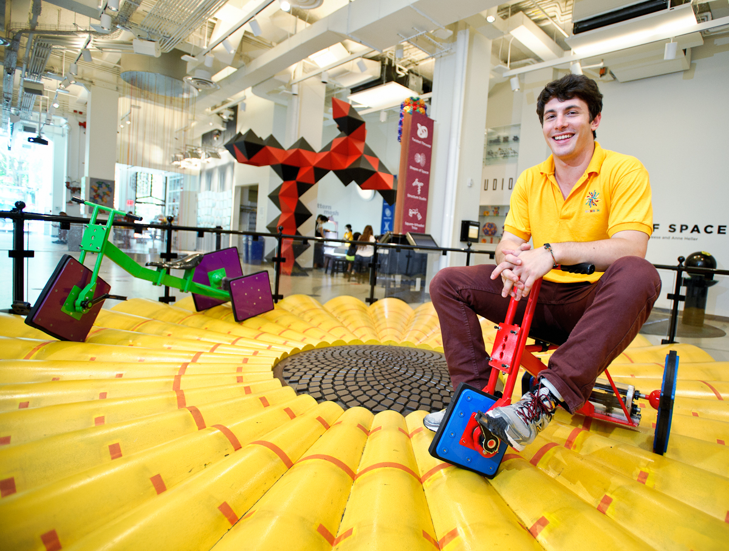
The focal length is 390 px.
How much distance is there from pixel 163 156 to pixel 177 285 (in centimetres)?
1025

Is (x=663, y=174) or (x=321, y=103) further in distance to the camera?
(x=321, y=103)

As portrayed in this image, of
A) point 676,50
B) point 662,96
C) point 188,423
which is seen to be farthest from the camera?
point 662,96

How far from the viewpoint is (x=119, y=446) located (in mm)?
1229

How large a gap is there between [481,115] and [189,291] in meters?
6.44

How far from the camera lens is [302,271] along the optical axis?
4.62 meters

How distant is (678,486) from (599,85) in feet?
30.6

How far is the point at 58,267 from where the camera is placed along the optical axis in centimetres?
216

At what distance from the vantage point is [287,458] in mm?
1232

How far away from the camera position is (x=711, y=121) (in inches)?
270

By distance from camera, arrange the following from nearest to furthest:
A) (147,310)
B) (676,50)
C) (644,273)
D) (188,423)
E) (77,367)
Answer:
(644,273)
(188,423)
(77,367)
(147,310)
(676,50)

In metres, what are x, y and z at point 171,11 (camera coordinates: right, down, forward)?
(-3.50, -4.79, 7.00)

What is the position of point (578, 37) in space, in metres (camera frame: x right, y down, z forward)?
(3.57, -3.96, 6.42)

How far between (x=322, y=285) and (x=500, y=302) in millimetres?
3439

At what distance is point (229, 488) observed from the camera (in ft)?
3.36

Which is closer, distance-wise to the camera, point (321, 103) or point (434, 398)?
point (434, 398)

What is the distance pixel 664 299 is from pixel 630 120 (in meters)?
6.00

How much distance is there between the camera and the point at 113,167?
11.4m

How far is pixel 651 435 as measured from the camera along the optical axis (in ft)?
4.78

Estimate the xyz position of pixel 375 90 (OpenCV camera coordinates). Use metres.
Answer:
(0.29, -4.84, 10.08)

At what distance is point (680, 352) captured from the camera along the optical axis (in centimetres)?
254

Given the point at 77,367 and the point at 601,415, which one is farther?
the point at 77,367

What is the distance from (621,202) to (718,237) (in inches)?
299
